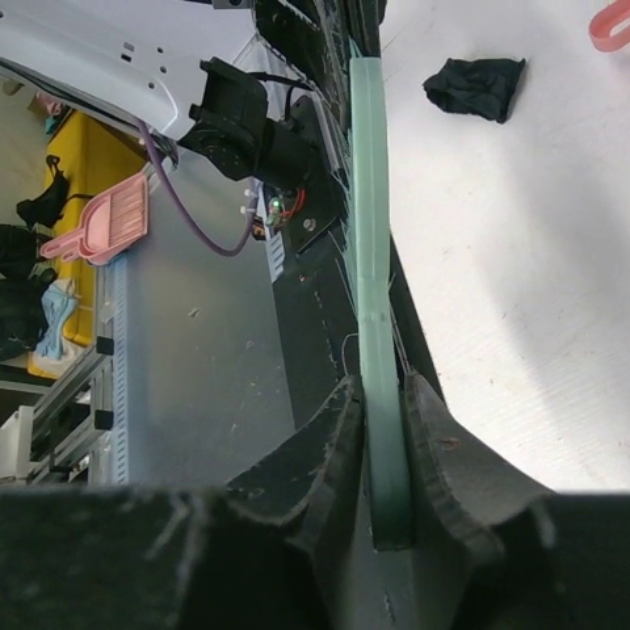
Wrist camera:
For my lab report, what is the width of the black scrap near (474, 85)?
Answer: The black scrap near (474, 85) has a width of 4.6 centimetres.
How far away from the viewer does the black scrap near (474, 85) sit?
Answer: The z-distance from the camera to the black scrap near (474, 85) is 46.5 centimetres.
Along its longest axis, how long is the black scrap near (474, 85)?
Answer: The longest visible dimension of the black scrap near (474, 85) is 7.0 centimetres.
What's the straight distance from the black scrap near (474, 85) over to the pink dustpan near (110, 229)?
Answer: The Euclidean distance from the black scrap near (474, 85) to the pink dustpan near (110, 229) measures 68.1 centimetres.
